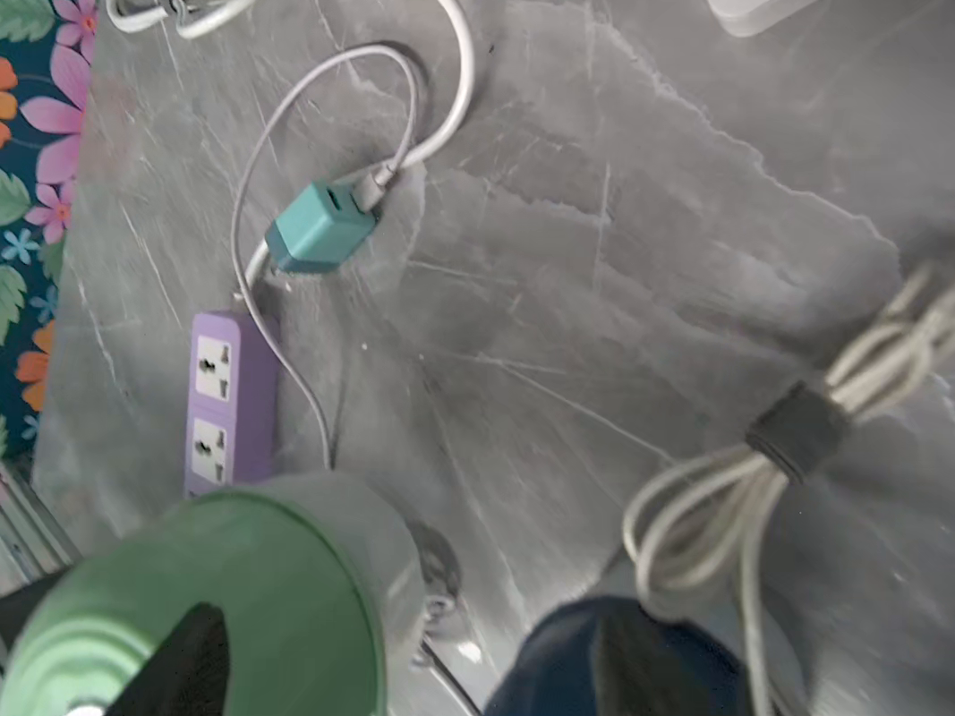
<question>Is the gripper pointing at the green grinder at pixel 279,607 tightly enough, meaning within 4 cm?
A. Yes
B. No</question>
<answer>B.</answer>
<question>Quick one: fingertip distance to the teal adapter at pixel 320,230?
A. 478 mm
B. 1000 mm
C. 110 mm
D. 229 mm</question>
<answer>D.</answer>
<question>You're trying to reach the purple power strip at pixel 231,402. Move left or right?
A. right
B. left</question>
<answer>B.</answer>
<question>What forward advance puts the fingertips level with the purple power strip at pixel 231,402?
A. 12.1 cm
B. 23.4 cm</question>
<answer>B.</answer>
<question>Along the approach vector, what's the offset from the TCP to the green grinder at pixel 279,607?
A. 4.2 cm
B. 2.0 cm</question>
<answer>A.</answer>
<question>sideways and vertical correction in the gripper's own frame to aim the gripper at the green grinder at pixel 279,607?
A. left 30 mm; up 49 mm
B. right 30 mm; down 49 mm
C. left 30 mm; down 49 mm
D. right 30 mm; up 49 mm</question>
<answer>C.</answer>
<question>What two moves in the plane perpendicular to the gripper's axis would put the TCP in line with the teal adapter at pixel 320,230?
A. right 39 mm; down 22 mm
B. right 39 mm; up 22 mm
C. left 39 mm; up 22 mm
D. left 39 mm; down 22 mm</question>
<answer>D.</answer>
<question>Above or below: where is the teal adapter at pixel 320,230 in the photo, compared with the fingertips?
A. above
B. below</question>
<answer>A.</answer>
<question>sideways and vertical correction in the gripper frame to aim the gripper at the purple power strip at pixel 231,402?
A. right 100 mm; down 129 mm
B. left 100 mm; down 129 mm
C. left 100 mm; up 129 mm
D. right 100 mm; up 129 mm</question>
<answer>B.</answer>
